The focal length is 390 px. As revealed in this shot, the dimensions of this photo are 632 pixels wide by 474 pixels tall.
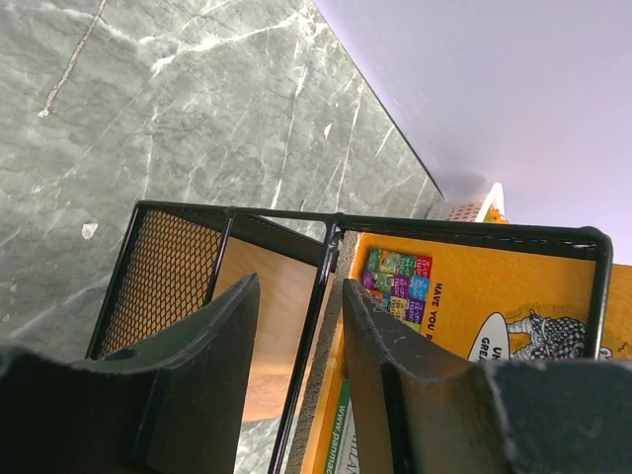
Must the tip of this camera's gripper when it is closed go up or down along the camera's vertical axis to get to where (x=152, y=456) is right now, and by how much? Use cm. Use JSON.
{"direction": "down", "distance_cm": 1.6}

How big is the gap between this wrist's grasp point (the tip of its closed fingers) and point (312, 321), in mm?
16

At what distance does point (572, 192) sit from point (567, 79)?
0.244 m

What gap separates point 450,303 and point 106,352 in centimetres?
20.1

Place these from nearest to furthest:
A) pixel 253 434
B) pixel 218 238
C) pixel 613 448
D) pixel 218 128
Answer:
pixel 613 448, pixel 218 238, pixel 218 128, pixel 253 434

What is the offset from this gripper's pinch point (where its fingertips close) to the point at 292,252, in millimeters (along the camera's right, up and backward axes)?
(-14, 6, -204)

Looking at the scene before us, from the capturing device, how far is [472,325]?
0.408 ft

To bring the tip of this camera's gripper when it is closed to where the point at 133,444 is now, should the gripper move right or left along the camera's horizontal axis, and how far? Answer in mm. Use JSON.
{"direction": "left", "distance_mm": 20}

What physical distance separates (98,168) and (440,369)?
0.232 meters

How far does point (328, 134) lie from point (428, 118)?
0.614 feet

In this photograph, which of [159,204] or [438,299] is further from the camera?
[159,204]

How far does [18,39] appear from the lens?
7.55 inches

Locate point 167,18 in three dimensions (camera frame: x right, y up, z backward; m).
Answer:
(-0.097, 0.145, -0.251)

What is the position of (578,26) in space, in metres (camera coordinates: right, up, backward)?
(0.217, 0.176, -0.316)

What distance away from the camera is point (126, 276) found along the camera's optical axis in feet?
0.787

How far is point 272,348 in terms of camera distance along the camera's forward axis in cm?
35.4

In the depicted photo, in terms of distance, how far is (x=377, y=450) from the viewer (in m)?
0.070

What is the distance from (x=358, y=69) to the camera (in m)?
0.437

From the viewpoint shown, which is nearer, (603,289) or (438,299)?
(603,289)

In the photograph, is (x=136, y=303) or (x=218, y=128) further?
(x=218, y=128)

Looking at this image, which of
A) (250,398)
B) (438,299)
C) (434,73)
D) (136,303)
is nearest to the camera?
(438,299)

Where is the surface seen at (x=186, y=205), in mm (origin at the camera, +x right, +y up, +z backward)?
(-72, 19, -217)

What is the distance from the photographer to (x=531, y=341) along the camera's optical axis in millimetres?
113

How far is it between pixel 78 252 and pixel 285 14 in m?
0.258

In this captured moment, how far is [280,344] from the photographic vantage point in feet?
1.193

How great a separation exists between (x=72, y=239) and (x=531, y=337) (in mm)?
234

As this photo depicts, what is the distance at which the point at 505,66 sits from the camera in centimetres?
38.7
